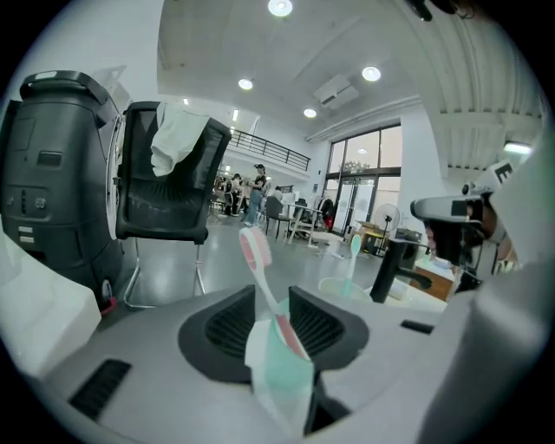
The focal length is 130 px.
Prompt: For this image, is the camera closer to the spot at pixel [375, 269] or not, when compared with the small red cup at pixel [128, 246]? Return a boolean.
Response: Not in this picture

Prompt: Where in the image do you see a black chair, and how far from the camera (in metres)?
Response: [165, 187], 0.49 m

